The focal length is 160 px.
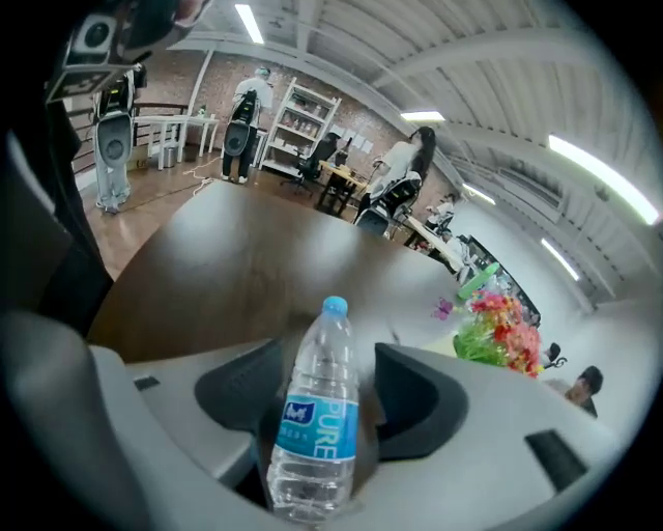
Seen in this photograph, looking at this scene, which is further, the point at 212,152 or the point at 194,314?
the point at 212,152

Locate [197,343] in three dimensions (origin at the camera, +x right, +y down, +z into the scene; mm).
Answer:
(-160, 96, 141)

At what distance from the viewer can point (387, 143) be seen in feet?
11.757

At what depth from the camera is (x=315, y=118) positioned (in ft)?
8.542

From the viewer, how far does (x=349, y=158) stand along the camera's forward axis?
147.93 inches

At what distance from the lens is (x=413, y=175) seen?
1.068 meters

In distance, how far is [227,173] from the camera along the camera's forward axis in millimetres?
2135

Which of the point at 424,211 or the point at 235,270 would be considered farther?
the point at 424,211

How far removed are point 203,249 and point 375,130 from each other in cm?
486.5

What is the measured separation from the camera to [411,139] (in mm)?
1095

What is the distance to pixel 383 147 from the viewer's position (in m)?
3.654

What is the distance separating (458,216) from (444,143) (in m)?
2.882

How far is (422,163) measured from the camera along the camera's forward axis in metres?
1.064

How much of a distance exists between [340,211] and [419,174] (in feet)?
6.977

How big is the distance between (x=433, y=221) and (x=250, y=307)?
4305 millimetres

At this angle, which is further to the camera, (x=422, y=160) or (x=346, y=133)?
(x=346, y=133)

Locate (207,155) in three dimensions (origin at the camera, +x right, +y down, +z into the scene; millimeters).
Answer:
(-2963, -2613, 2722)
